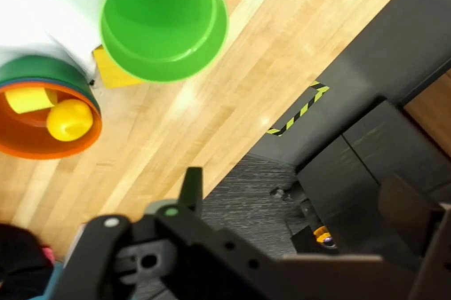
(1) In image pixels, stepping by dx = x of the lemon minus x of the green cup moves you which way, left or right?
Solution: Left
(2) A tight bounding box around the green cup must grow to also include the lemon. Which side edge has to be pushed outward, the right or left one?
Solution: Left
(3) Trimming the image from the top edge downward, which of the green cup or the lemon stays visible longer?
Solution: The lemon
